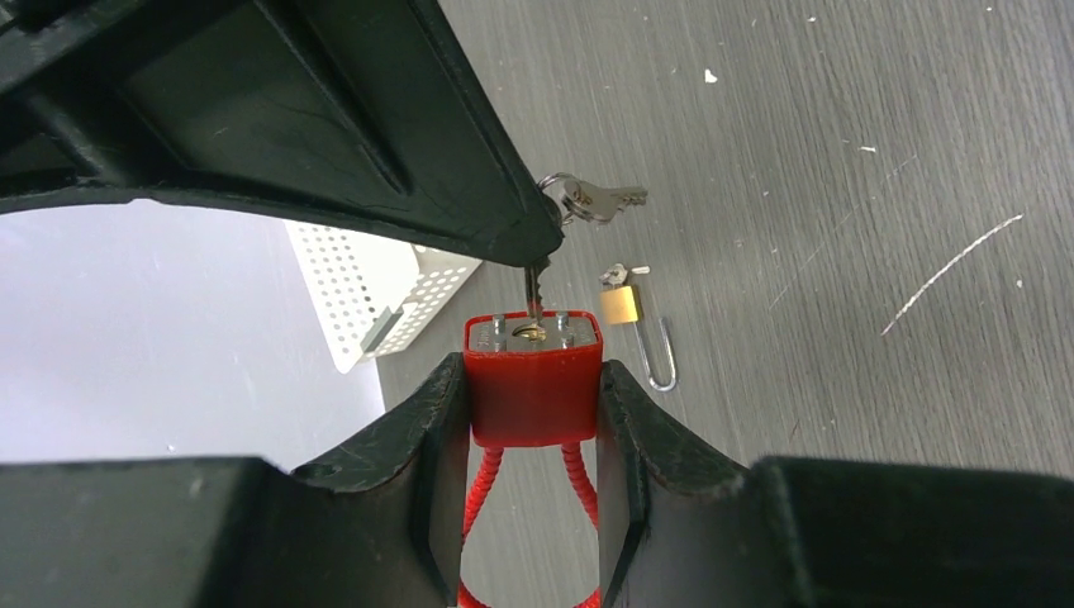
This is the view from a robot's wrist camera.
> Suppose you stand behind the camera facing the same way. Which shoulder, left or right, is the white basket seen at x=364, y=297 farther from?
right
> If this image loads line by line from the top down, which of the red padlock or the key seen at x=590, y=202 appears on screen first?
the key
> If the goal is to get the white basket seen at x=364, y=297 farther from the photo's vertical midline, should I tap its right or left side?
right
